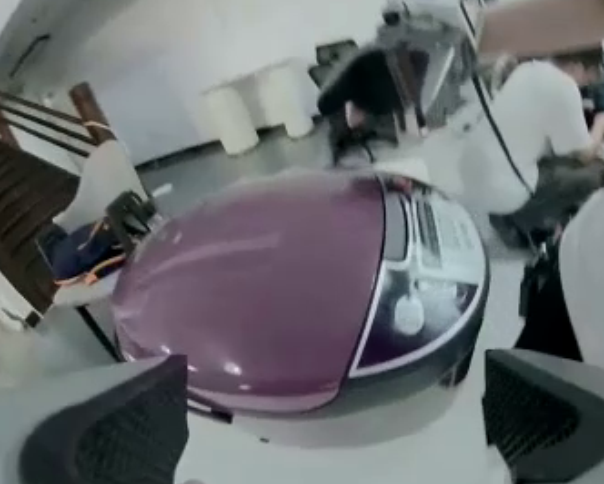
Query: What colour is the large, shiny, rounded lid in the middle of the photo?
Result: The lid is purple.
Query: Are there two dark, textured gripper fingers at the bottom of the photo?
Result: Yes, there are two.
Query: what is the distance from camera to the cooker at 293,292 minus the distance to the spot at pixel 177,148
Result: -135.0 inches
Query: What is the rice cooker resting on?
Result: The rice cooker is on a white surface.
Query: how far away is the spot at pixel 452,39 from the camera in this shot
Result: 7.6 inches
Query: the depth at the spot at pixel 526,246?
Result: 46.1 inches
